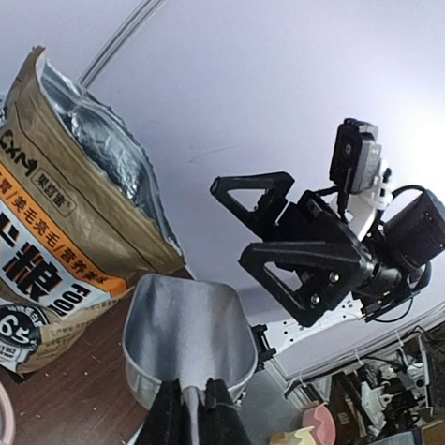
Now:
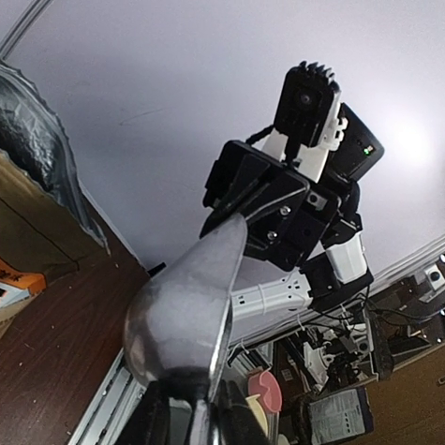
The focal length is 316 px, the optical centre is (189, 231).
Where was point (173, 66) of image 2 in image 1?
[238, 107]
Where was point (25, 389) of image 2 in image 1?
[87, 396]
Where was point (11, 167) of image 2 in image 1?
[108, 184]
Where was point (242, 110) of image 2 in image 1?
[303, 147]
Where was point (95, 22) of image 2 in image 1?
[163, 65]
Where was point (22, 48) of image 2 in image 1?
[96, 88]
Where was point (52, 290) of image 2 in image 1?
[122, 311]
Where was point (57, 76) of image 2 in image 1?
[130, 115]
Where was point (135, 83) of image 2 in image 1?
[203, 123]
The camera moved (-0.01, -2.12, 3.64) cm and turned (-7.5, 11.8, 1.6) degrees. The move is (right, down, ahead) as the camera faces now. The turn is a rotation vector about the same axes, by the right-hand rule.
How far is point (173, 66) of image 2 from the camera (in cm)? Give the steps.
Match in image 1: (238, 107)
Lens distortion: too large to triangulate
Depth ~ 59.7 cm
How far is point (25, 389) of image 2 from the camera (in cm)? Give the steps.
Match in image 1: (87, 396)
Lens distortion: too large to triangulate
Depth ~ 35.4 cm
